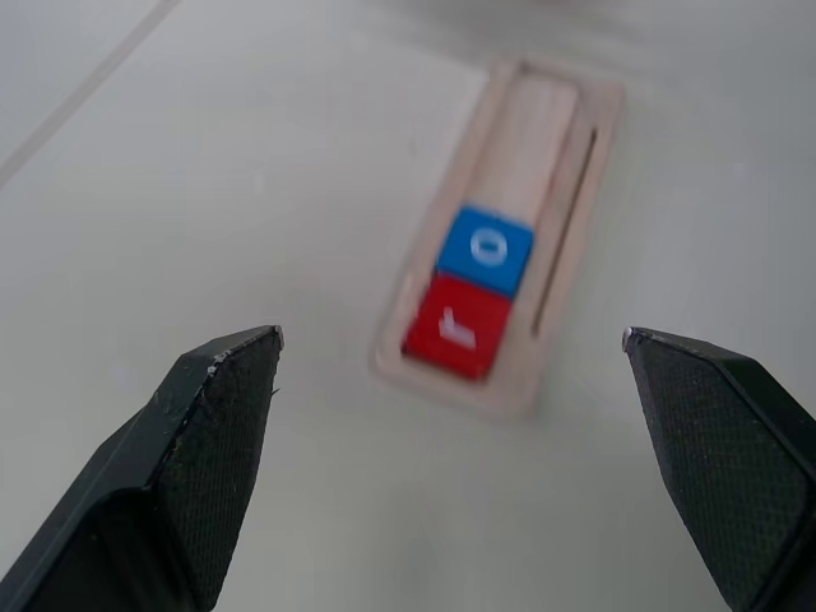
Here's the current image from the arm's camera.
Does the red block surpass 5.6 centimetres in width? no
The red block is how far from the camera? Report lengths in centimetres. Roughly is fine. Say it as you would aloud. eighteen centimetres
